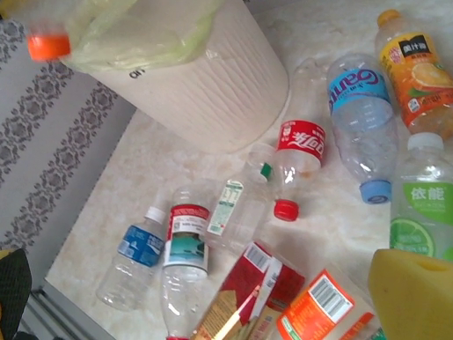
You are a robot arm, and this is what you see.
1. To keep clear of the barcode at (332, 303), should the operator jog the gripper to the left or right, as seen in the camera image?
Left.
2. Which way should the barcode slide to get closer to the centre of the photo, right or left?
Left.
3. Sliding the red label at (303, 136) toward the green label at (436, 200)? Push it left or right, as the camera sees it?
Right.
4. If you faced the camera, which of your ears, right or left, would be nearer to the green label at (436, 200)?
Left.
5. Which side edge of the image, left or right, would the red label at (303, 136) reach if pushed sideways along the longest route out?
Left.
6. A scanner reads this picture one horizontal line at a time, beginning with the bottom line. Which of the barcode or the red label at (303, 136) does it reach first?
The barcode.
